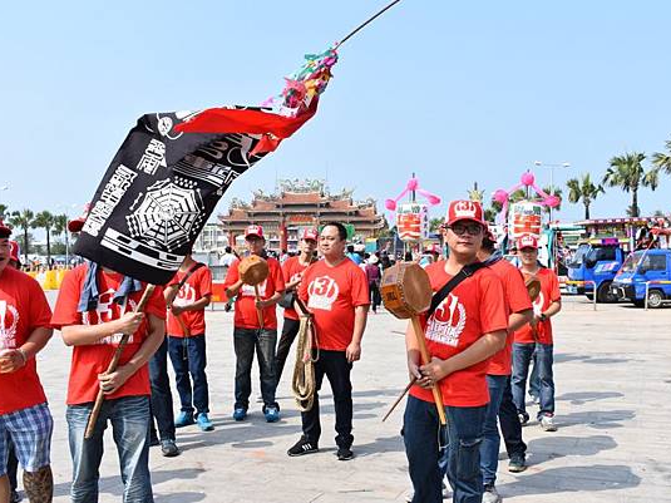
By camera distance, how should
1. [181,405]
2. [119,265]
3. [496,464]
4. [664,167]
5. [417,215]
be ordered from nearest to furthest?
[119,265] → [496,464] → [181,405] → [417,215] → [664,167]

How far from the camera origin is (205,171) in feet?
12.3

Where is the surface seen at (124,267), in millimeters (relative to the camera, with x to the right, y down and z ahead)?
(-1005, 78, 3699)

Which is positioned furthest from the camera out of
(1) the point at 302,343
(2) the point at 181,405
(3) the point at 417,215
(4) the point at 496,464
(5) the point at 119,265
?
(3) the point at 417,215

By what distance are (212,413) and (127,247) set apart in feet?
16.0

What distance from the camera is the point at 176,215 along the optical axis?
3.73 metres

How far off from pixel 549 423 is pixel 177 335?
365 cm

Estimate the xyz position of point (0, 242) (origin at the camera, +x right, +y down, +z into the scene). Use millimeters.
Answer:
(-1829, -48, 4241)

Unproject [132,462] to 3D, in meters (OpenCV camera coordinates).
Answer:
(-1.03, 1.07, 3.95)

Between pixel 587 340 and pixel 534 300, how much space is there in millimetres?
8434

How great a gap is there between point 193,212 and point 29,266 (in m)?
51.9

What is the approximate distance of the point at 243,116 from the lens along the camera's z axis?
3618 millimetres

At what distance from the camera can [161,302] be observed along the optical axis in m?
4.16

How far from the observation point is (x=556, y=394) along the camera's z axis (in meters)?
9.24

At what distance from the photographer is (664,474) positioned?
588 centimetres

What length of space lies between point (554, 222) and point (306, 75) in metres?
35.7

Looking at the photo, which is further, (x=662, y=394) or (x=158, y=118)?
(x=662, y=394)

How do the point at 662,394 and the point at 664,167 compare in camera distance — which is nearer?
the point at 662,394

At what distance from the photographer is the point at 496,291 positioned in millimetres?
4007

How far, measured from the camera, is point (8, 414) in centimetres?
419

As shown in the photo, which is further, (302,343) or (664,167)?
(664,167)

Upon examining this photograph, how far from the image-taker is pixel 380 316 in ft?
69.7

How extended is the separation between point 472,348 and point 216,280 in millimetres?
22766
